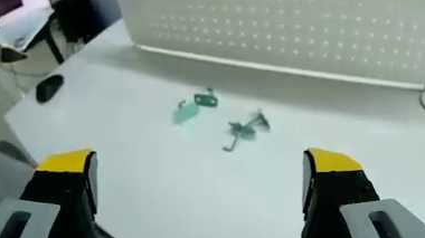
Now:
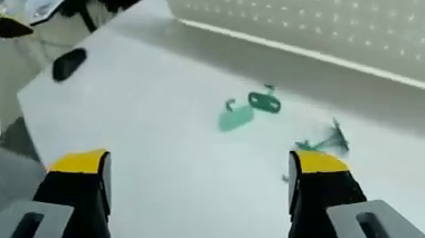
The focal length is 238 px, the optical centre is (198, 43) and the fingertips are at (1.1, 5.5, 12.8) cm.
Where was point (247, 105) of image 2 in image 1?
[193, 103]
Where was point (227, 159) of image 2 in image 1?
[181, 142]
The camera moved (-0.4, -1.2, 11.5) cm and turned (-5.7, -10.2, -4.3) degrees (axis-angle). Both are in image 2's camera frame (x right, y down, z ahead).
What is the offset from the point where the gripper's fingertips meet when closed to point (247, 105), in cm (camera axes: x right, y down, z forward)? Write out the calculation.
In image 1: (193, 103)
Lens distortion: small
Corrected for the turn = (193, 103) rotated by (5.7, 10.2, 4.3) degrees = (232, 80)
Parallax in y = 80 - 105 = -25 px
Pixels from centre = 80 - 43 = 37 px
Depth = (focal length × move down - pixels from centre × move ahead) / parallax = (238 × (-1.2) - 37 × 11.5) / (-25) = (-285.6 - 425.5) / (-25) = -711.1 / (-25) = 28.4 cm
Right of the camera ≈ 6.1 cm
Down from the camera ≈ 7.8 cm
From the fingertips = (right, down, depth) - fingertips = (6.1, 7.8, 28.4) - (1.1, 5.5, 12.8) = (5.0, 2.3, 15.6) cm
Would closing now pinch that exact spot? no
